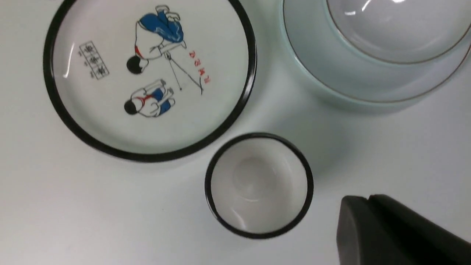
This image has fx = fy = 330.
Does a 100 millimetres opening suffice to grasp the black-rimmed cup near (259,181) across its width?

yes

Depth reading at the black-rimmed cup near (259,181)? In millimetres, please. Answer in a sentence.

It's roughly 301 millimetres from the lens.

